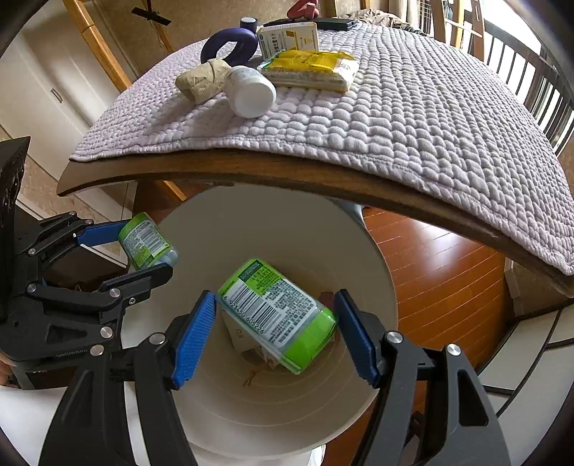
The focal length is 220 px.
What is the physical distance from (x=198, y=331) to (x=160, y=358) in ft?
0.084

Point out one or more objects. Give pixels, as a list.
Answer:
- dark purple ring (233, 43)
- yellow packet (312, 68)
- bin (222, 405)

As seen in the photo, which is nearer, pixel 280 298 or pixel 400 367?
pixel 400 367

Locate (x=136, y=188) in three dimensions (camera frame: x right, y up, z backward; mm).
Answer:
(-1066, 404, -1405)

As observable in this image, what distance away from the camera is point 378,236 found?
3.404 ft

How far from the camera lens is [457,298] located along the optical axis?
0.822 m

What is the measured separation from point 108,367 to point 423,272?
1.166 m

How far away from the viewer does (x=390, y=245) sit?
1006 millimetres

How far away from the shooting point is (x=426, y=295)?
34.31 inches

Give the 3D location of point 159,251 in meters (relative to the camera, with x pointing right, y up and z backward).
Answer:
(-0.092, -0.008, -0.156)

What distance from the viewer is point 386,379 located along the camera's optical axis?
0.181ft

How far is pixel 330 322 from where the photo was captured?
0.101m

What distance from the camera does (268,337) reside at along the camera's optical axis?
0.101 metres

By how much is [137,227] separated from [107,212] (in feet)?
4.298

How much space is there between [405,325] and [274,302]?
40.12 inches

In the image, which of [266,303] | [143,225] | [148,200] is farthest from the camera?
[148,200]

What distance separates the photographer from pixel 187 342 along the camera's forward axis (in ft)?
0.242

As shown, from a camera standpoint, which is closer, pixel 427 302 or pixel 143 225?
pixel 143 225
